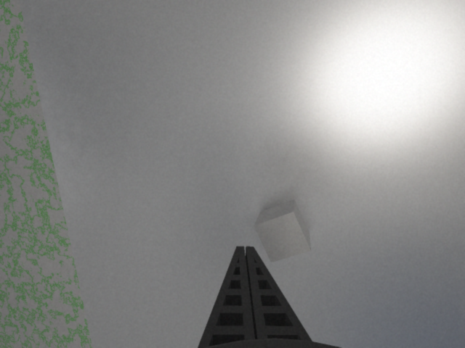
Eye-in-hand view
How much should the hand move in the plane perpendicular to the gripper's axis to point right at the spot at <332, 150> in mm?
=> right: 93, up: 25
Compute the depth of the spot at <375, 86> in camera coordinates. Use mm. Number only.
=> 236
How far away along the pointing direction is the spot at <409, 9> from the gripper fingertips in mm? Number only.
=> 132
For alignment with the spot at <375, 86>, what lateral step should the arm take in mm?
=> right: 124
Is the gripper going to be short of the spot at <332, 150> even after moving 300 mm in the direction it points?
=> No.
